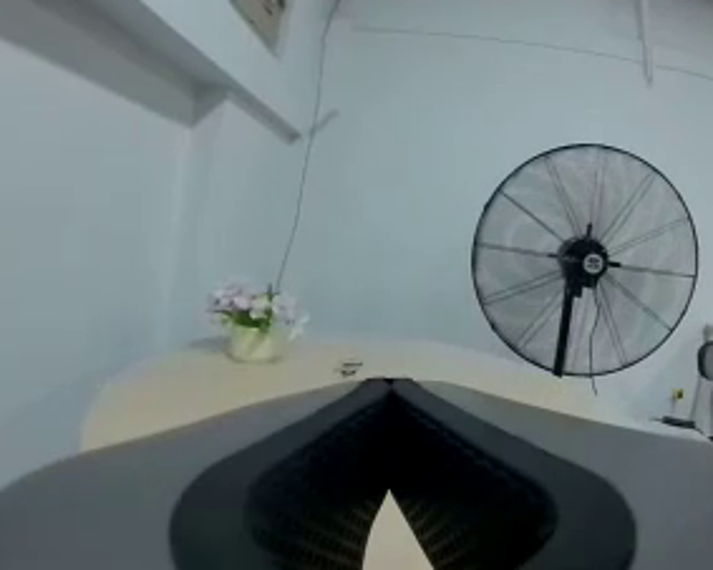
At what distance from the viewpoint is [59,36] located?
58.3 centimetres

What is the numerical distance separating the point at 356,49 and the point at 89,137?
57.78 inches

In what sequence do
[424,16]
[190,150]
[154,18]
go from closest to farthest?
[154,18] < [190,150] < [424,16]

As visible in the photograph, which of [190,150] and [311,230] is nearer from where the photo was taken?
[190,150]

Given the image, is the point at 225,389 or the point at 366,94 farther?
the point at 366,94

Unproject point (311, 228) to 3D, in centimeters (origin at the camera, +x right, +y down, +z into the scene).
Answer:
(-23.1, -28.1, 190.4)

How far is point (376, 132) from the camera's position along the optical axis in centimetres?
178.7

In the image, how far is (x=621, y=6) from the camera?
1.464 metres

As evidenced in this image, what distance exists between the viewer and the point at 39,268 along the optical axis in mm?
725

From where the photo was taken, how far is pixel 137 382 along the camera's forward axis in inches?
27.00

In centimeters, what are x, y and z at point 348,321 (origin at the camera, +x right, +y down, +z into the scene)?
(-3.8, 18.4, 194.4)

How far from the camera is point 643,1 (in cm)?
140.2

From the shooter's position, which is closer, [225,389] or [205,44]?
[225,389]

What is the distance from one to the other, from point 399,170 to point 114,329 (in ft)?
4.535

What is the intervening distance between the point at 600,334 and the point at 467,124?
45.10 inches

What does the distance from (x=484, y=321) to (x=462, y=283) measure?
0.726 feet

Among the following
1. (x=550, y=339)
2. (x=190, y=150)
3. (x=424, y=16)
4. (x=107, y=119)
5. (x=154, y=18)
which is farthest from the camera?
(x=424, y=16)

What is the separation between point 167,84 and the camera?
3.224ft

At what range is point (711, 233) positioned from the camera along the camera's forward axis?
5.235 ft

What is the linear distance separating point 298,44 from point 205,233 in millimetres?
954

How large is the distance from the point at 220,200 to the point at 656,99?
2223 mm

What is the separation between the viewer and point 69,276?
2.679 feet

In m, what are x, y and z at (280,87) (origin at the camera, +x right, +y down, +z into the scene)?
(-0.325, -0.798, 1.401)
